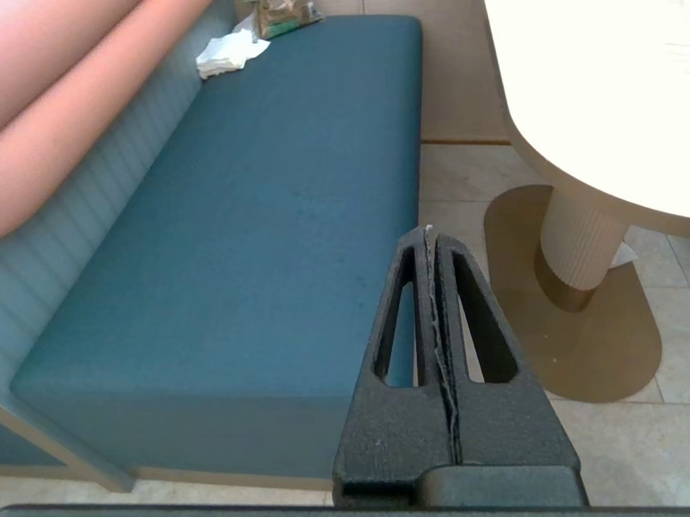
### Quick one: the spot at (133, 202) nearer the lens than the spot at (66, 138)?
No

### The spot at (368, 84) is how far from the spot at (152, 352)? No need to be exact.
Approximately 733 mm

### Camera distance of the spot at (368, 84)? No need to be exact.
Approximately 1059 mm

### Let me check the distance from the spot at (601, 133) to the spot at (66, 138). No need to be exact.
Approximately 625 mm

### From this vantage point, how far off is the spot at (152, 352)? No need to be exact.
Approximately 624 mm

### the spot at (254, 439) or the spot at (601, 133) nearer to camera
The spot at (601, 133)

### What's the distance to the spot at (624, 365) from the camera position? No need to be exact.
Approximately 1063 mm

